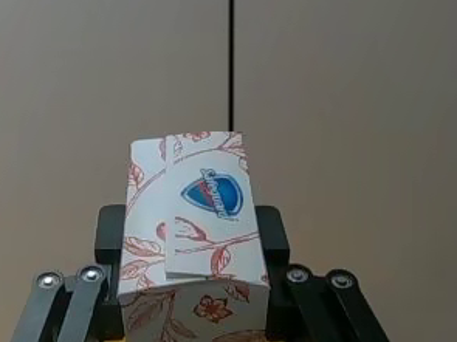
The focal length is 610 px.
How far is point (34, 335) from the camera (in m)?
0.136
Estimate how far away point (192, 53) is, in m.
0.414
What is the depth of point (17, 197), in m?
0.432
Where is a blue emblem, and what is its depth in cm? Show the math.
Location: (214, 192)
Edge pixels: (192, 181), (242, 205)
Span in pixels = √((242 - 192)² + (205 - 181)²) = 55 px
Physical span ≈ 1.5 cm
Depth = focal length × physical span / span in pixels = 610 × 1.5 / 55 = 16.6 cm
